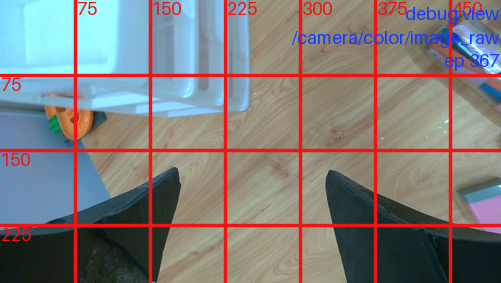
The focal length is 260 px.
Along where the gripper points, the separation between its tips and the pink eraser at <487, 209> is 1.2 in.
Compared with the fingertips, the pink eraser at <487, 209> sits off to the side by 9.4 in right.
